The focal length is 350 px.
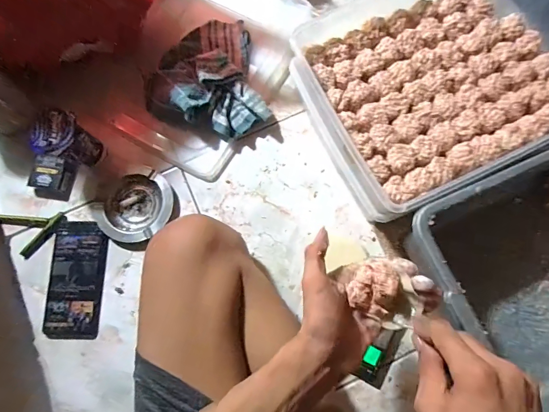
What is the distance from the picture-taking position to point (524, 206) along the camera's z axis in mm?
507

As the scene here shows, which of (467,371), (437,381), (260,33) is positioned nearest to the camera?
(467,371)

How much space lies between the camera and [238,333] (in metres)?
0.41

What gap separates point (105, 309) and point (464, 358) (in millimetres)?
463

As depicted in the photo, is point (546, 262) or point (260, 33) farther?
point (260, 33)

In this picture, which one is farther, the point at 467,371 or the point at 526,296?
the point at 526,296

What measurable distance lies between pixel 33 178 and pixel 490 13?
728 mm

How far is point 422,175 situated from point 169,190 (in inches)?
14.53

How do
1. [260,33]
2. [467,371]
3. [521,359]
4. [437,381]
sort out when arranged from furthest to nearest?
[260,33] > [521,359] > [437,381] > [467,371]

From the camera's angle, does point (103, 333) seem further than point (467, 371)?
Yes

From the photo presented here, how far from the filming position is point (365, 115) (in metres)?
0.47

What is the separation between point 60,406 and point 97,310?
0.446ft

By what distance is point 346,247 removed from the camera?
0.49m

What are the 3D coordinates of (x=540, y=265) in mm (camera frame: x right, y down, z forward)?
(388, 86, 504)

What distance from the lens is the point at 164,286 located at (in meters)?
0.40

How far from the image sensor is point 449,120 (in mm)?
470

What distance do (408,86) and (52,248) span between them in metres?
0.57

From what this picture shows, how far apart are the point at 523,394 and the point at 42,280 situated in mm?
589

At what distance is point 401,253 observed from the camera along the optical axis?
1.679 feet

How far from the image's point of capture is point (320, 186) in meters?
0.55

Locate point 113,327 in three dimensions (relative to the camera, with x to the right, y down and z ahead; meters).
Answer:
(-0.235, 0.178, 0.504)

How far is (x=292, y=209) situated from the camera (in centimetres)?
54.2

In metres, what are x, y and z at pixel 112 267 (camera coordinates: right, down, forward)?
(-0.244, 0.092, 0.518)
